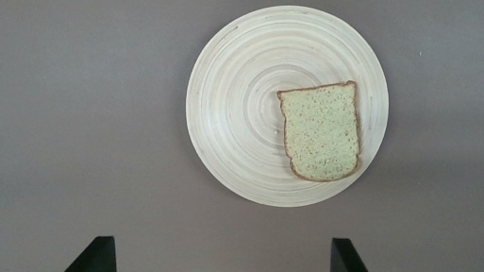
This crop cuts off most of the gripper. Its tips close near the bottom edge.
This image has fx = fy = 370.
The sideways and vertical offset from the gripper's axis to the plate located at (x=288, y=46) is 74 mm right and 141 mm up.
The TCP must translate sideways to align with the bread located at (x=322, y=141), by 124 mm right.
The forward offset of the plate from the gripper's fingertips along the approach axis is 410 mm.
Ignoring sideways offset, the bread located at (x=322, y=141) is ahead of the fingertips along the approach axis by 389 mm.
